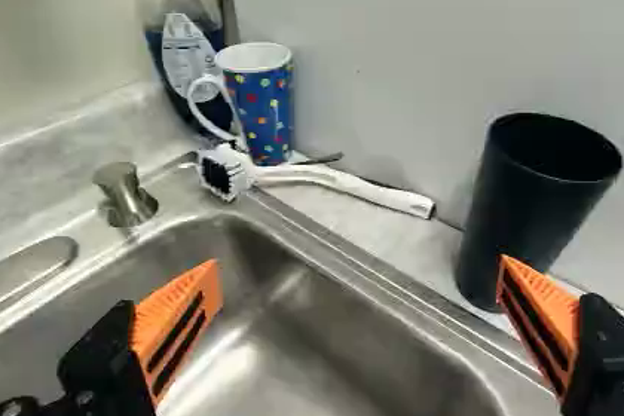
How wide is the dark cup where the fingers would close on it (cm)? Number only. 8.1
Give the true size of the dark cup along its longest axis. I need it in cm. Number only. 17.3
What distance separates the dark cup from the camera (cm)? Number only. 25.3
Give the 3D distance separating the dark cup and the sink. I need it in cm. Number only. 34.8
